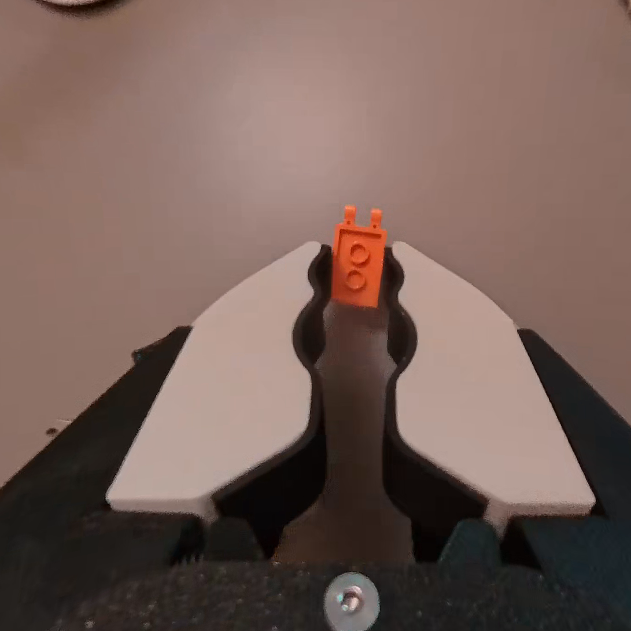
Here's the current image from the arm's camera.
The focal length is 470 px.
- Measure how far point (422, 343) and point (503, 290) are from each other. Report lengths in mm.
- 77 mm
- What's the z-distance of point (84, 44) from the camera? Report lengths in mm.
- 183 mm
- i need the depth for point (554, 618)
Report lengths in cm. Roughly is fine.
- 5 cm
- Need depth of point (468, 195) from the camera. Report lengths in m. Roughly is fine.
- 0.16 m
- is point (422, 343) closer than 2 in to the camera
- no
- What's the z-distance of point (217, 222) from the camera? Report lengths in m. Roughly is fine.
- 0.17 m
